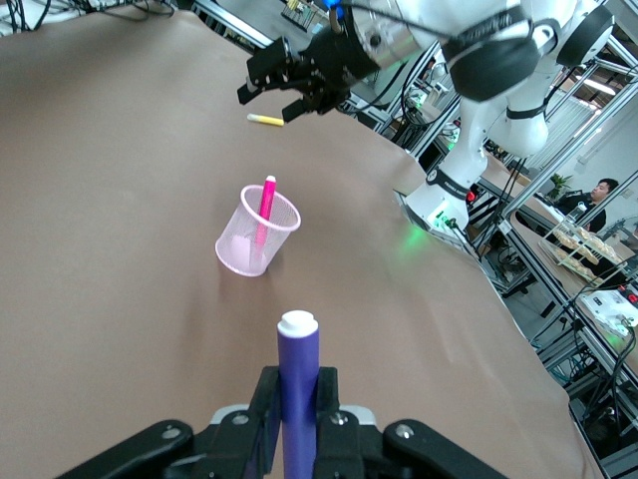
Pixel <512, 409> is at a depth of 65.9 centimeters.
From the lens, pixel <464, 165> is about 109.5 centimeters away.
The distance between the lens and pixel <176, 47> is 112.8 centimeters.
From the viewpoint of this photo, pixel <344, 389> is 48.5 centimeters away.
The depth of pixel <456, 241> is 117.3 centimeters.
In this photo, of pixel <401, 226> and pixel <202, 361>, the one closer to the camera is pixel <202, 361>.
